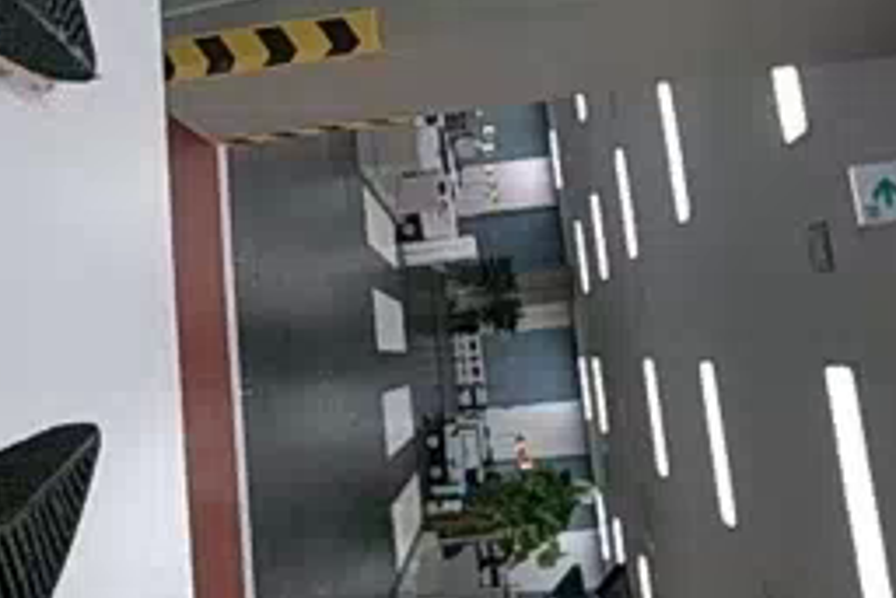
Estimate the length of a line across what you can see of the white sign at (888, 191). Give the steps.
Physical size: about 22.0 cm
Edges: (885, 162), (891, 221)
Size in pixels = sqrt((891 - 885)^2 + (221 - 162)^2) = 59 px
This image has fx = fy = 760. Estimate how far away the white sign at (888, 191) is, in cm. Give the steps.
Depth = focal length * physical size / size in pixels = 760 * 22.0 / 59 = 283.4 cm
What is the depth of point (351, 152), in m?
6.59
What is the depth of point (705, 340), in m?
6.10
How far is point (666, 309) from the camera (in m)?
7.39
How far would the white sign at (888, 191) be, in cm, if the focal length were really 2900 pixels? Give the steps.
Depth = focal length * physical size / size in pixels = 2900 * 22.0 / 59 = 1081.4 cm
